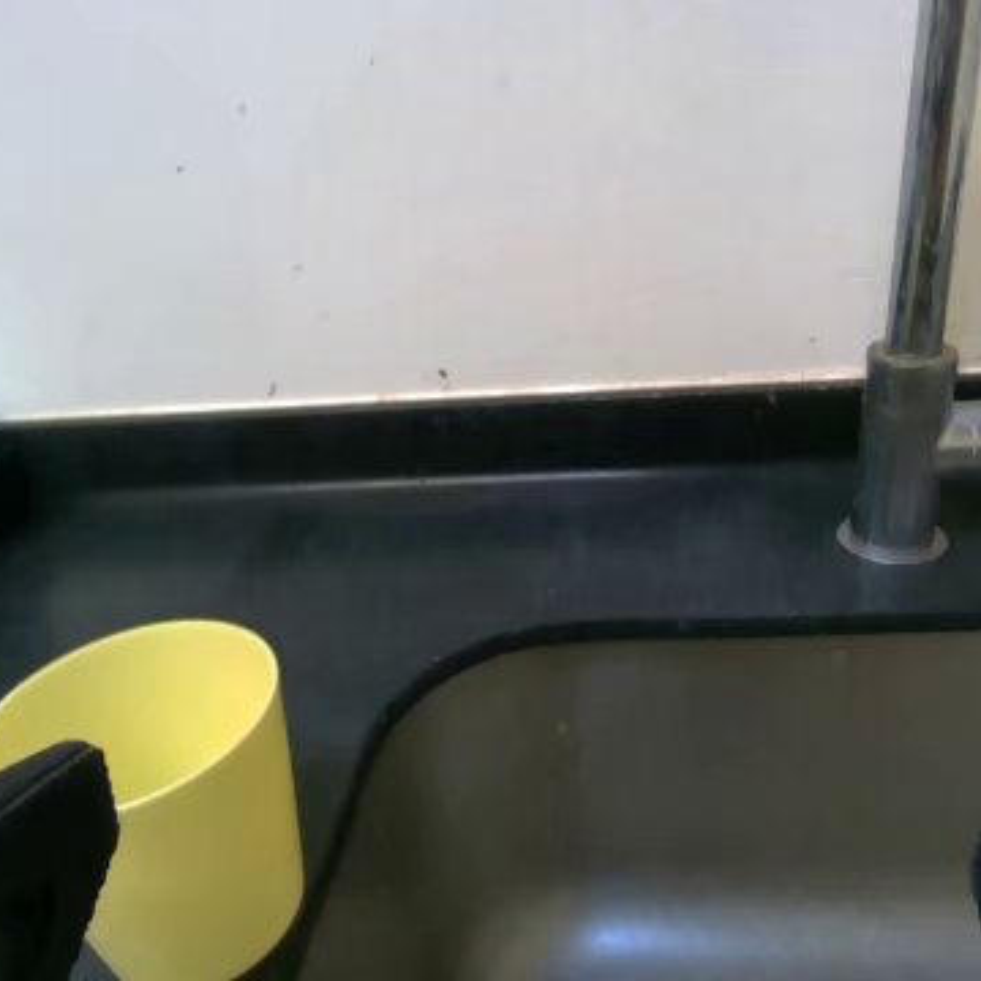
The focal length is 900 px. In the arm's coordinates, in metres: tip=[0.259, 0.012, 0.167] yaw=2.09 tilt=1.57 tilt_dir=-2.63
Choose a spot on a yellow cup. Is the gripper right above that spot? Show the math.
Yellow cup: at (162, 693)
Where the gripper would land: below the picture
Offset right in the picture ~ -0.129 m
Offset up in the picture ~ 0.138 m
Picture right, in the arm's axes = (cos(yaw), sin(yaw)) = (cos(2.09), sin(2.09)) = (-0.496, 0.868)
Picture up, in the arm's axes = (-sin(yaw), cos(yaw)) = (-0.868, -0.496)
Move = offset right * picture right + offset up * picture up = -0.129 * (-0.496, 0.868) + 0.138 * (-0.868, -0.496) = (-0.056, -0.180) m
New position = tip + move = (0.259, 0.012) + (-0.056, -0.180) = (0.203, -0.168) m
Distance to move = sqrt((-0.056)**2 + (-0.180)**2) = 0.189 m
Lined up (within 0.02 m)? 0.189 >= 0.02, so no
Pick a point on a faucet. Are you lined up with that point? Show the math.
Faucet: at (933, 437)
Where the gripper would land: below the picture
Offset right in the picture ~ 0.153 m
Offset up in the picture ~ 0.284 m
Picture right, in the arm's axes = (cos(yaw), sin(yaw)) = (cos(2.09), sin(2.09)) = (-0.496, 0.868)
Picture up, in the arm's axes = (-sin(yaw), cos(yaw)) = (-0.868, -0.496)
Move = offset right * picture right + offset up * picture up = 0.153 * (-0.496, 0.868) + 0.284 * (-0.868, -0.496) = (-0.322, -0.008) m
New position = tip + move = (0.259, 0.012) + (-0.322, -0.008) = (-0.063, 0.004) m
Distance to move = sqrt((-0.322)**2 + (-0.008)**2) = 0.322 m
Lined up (within 0.02 m)? 0.322 >= 0.02, so no
